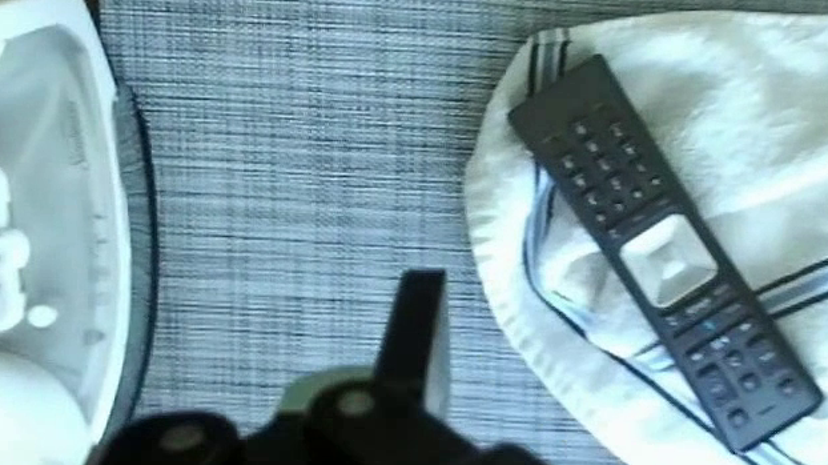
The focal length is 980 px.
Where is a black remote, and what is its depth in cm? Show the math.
Pixel: (581, 128)
Opposite edges: (552, 83), (778, 429)
Apparent span = sqrt((778 - 552)^2 + (429 - 83)^2) = 413 px
Physical span: about 18.5 cm
Depth = focal length * physical span / apparent span = 980 * 18.5 / 413 = 43.9 cm
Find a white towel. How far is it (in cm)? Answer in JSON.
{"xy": [782, 97], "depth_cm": 43.6}
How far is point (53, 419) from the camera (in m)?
0.430
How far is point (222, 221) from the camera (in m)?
0.473
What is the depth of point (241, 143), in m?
0.468
